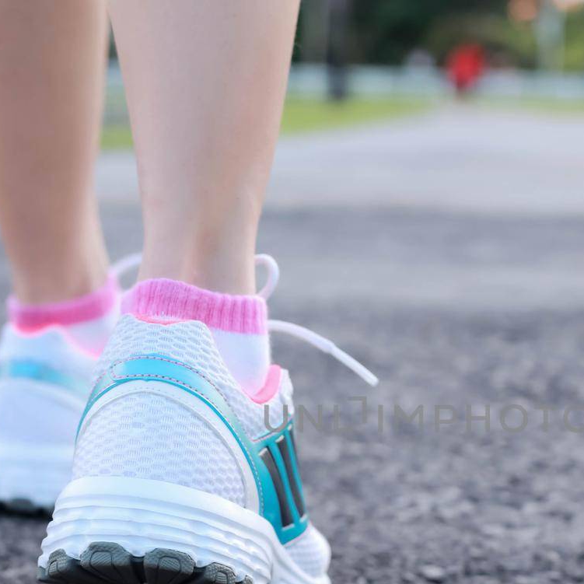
Query: Next, the distance between the white running shoe at (190, 483) and the shoe's rubber outsole at (178, 555).
Result: 1.3 inches
Query: Along the viewing direction, how far away is the pink sock at (218, 317)?
Result: 31.0 inches
